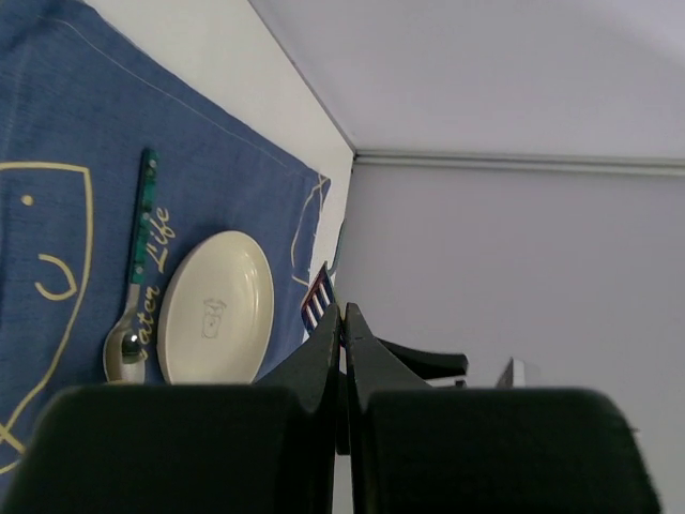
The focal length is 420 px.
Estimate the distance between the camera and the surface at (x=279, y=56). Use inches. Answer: about 22.0 in
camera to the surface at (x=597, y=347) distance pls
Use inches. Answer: about 32.6 in
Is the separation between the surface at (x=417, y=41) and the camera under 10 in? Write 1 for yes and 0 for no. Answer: 0
